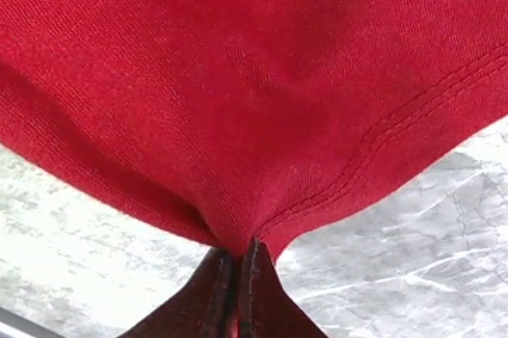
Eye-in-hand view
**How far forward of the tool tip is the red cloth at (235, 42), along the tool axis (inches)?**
Approximately 1.3 in

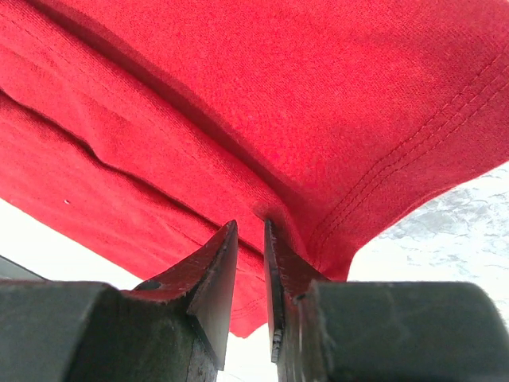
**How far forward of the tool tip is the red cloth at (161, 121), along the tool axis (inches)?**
Approximately 1.0 in

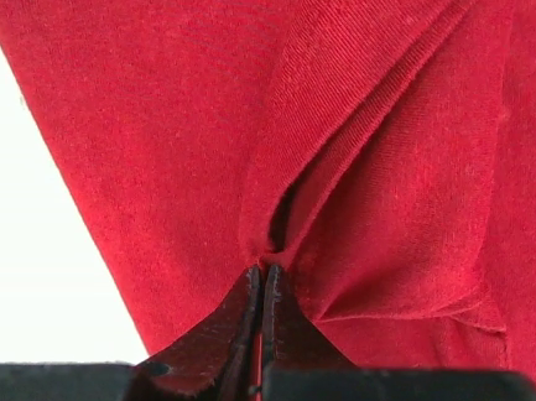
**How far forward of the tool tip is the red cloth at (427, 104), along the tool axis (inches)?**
Approximately 0.9 in

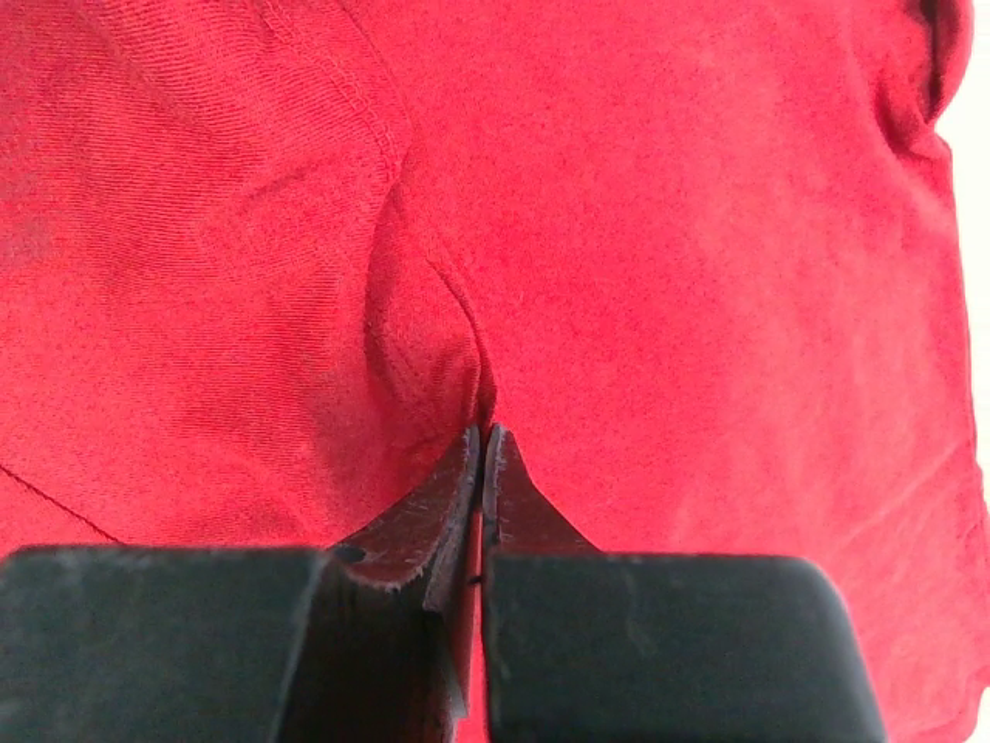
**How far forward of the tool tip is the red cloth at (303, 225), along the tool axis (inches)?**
Approximately 1.3 in

